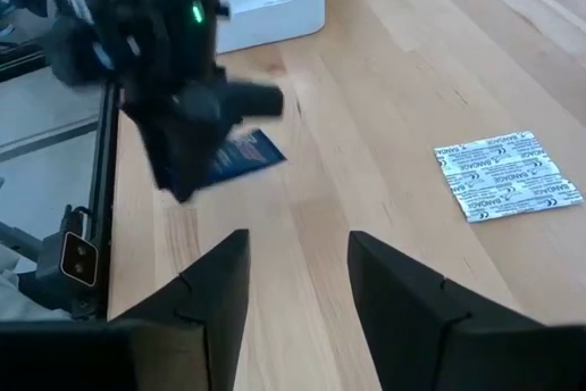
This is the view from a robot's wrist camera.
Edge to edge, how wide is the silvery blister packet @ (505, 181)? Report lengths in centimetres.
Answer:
9.1 cm.
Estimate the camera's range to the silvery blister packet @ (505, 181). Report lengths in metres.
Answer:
0.323 m.
